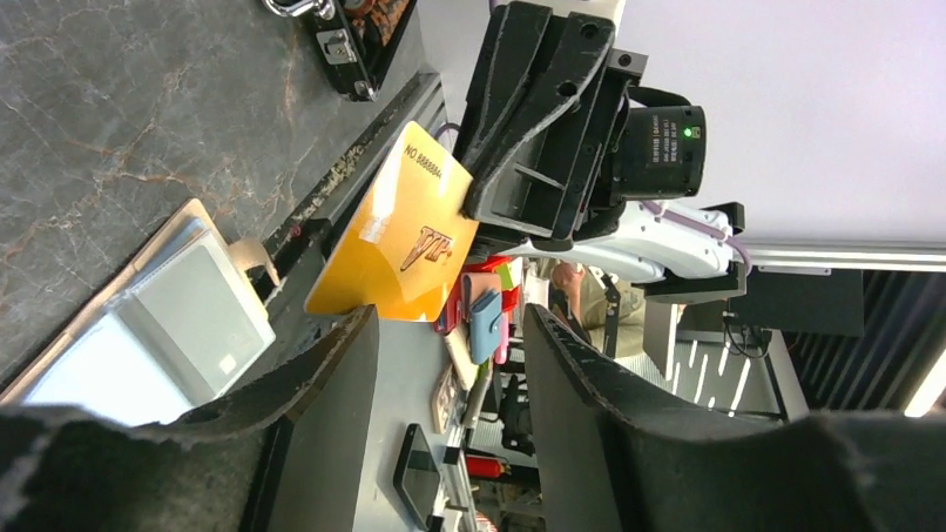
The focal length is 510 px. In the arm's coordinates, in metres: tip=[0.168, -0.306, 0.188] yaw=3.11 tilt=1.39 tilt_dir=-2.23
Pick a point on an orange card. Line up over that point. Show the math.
Orange card: pixel (398, 256)
Where the gripper would land: (14, 304)
Error right in the picture ~ 0.000 m
Error up in the picture ~ 0.018 m
Picture right, in the arm's axes = (cos(yaw), sin(yaw)) = (cos(3.11), sin(3.11)) = (-1.000, 0.032)
Picture up, in the arm's axes = (-sin(yaw), cos(yaw)) = (-0.032, -1.000)
Move = error right * picture right + error up * picture up = 0.000 * (-1.000, 0.032) + 0.018 * (-0.032, -1.000) = (-0.001, -0.018) m
New position = tip + move = (0.168, -0.306) + (-0.001, -0.018) = (0.167, -0.324) m
Distance to move = sqrt((-0.001)**2 + (-0.018)**2) = 0.018 m
Already lined up (within 0.02 m)? 0.018 < 0.02, so yes
